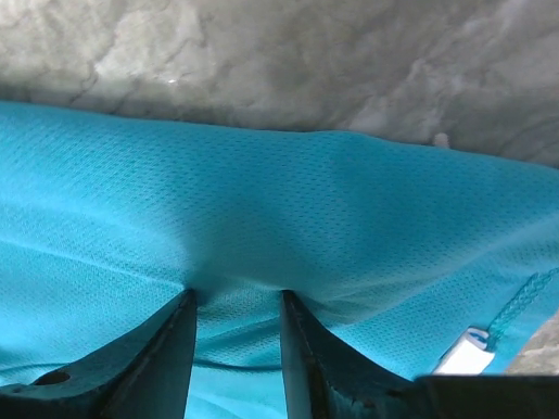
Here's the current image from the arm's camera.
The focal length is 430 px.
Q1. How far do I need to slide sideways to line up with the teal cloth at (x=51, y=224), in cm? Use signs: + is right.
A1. -5.4

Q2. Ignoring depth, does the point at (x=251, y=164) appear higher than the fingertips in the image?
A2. yes

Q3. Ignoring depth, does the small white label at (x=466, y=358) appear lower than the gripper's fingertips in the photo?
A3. yes

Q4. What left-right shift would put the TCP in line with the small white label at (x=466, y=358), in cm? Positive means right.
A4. 8.3

